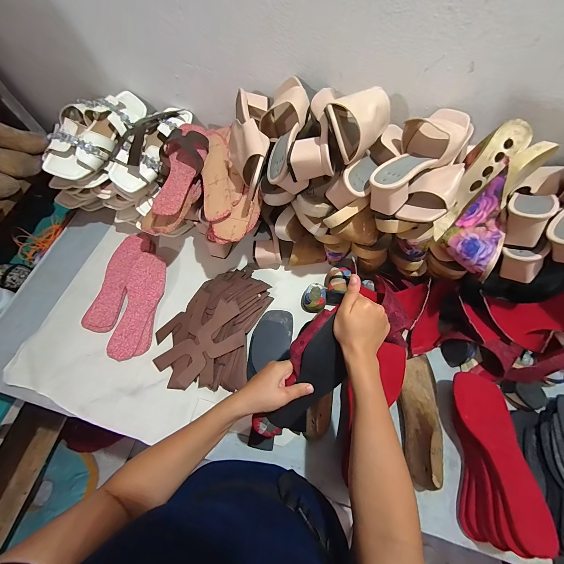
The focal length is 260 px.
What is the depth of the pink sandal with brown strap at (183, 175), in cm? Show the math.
Opposite edges: (189, 124), (169, 216)
Real size ≈ 19.3 cm
Size in the image = √((189 − 169)² + (216 − 124)²) = 94 px
Depth = focal length × real size ÷ size in the image = 260 × 19.3 ÷ 94 = 53.4 cm
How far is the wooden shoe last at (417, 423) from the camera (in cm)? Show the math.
Opposite edges: (412, 357), (428, 491)
Real size ≈ 24.3 cm
Size in the image = √((428 − 412)² + (491 − 357)²) = 135 px
Depth = focal length × real size ÷ size in the image = 260 × 24.3 ÷ 135 = 46.8 cm
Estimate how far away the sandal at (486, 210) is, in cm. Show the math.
Opposite edges: (523, 120), (446, 262)
Real size ≈ 28.3 cm
Size in the image = √((523 − 446)² + (262 − 120)²) = 162 px
Depth = focal length × real size ÷ size in the image = 260 × 28.3 ÷ 162 = 45.4 cm
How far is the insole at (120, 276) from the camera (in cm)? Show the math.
Opposite edges: (146, 234), (91, 331)
Real size ≈ 26.6 cm
Size in the image = √((146 − 91)² + (331 − 234)²) = 112 px
Depth = focal length × real size ÷ size in the image = 260 × 26.6 ÷ 112 = 61.8 cm
